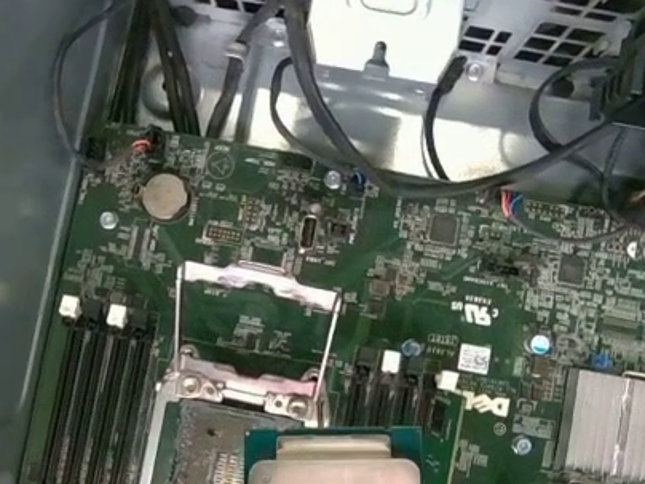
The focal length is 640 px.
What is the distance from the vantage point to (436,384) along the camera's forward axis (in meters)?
0.263

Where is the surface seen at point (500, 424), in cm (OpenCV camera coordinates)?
(7.6, 7.8, 27.1)

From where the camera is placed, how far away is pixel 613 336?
0.277 metres

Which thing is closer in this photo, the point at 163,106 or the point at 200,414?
the point at 200,414

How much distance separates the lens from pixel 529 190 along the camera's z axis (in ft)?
0.963

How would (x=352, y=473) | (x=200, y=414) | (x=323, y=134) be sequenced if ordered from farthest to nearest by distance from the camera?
(x=323, y=134) > (x=200, y=414) > (x=352, y=473)

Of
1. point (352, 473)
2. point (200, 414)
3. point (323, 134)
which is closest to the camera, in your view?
point (352, 473)

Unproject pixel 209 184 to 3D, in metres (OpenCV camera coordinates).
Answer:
(-0.050, -0.025, 0.282)

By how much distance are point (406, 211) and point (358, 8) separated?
0.101 m

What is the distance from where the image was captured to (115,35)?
29.5 centimetres

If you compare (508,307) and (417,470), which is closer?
(417,470)

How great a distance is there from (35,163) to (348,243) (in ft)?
0.432

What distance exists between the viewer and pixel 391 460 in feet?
0.521

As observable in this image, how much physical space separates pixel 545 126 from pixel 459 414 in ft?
0.419

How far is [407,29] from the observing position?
0.674 ft

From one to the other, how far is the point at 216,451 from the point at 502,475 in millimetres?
123

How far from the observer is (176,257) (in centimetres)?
27.8

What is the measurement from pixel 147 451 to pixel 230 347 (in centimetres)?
5.7

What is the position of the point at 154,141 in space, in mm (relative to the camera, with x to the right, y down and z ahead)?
(-71, -42, 268)

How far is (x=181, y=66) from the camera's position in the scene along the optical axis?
29.5 centimetres

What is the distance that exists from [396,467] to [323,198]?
0.480 ft

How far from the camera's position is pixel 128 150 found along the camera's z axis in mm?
261
